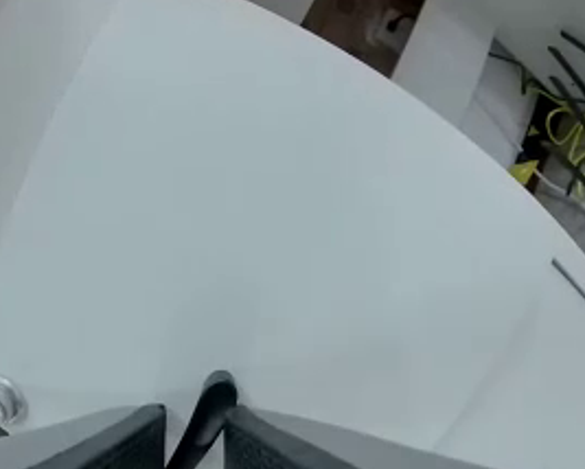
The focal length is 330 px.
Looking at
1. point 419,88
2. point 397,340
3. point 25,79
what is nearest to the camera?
point 25,79

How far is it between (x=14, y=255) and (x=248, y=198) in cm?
8.2

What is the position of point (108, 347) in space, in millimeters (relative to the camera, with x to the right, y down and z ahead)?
(-59, 38, 94)

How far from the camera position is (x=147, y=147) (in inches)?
3.73

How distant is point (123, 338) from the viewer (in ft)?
0.31

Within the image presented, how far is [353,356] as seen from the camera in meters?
0.12

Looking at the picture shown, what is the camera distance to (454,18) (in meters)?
0.54

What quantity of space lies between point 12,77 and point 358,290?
0.14 m

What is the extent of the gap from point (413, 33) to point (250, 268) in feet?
1.96

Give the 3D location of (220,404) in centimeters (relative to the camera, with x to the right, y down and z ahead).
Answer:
(-2.1, 5.6, 9.9)

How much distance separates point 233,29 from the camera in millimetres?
99

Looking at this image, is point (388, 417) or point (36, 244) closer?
point (36, 244)

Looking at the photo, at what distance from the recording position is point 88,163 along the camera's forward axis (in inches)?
3.50

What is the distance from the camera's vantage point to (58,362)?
0.09 metres

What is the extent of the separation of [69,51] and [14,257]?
72 millimetres

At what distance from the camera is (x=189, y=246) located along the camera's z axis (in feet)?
0.33

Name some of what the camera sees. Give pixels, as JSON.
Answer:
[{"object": "drawer handle", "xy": [207, 399]}]

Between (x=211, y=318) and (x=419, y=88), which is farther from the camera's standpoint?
(x=419, y=88)
